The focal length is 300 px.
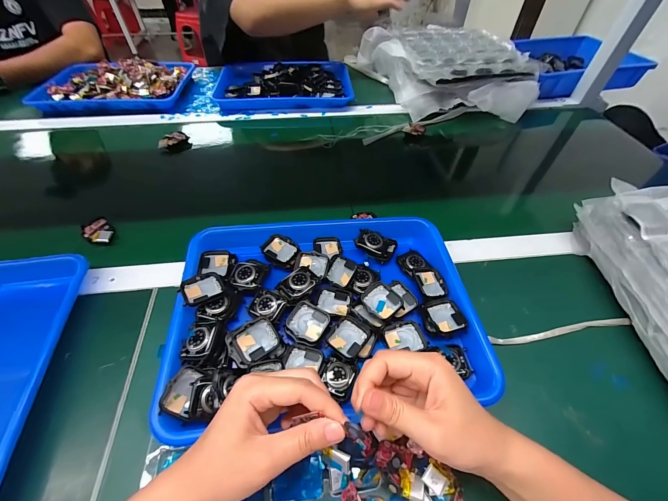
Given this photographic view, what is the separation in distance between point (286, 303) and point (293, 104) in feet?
1.75

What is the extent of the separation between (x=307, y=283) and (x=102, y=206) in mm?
1521

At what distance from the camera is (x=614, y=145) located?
0.68m

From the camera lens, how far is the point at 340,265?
14.96 inches

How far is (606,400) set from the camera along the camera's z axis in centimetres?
30.5

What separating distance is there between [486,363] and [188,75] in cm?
91.2

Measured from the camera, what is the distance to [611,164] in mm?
693

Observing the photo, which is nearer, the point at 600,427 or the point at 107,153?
the point at 600,427

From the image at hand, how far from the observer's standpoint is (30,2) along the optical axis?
88.7 cm

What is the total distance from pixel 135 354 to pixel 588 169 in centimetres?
98.5

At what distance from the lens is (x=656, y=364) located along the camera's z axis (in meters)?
0.33

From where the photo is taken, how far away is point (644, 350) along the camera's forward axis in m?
0.34

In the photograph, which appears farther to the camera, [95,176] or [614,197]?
[95,176]

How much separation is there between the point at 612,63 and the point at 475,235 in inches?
20.48

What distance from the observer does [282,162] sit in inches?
43.88

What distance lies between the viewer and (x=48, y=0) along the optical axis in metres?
0.87

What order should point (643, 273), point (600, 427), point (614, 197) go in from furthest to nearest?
point (614, 197) > point (643, 273) > point (600, 427)

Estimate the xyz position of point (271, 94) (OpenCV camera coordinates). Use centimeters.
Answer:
(-15.0, -37.0, 71.7)

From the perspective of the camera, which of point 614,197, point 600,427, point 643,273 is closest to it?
point 600,427

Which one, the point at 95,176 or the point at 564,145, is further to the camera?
the point at 95,176

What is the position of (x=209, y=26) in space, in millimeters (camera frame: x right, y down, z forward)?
(-352, -631, 852)

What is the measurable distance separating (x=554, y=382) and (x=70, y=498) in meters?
0.48

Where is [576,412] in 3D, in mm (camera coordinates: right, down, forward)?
(243, 162, 303)
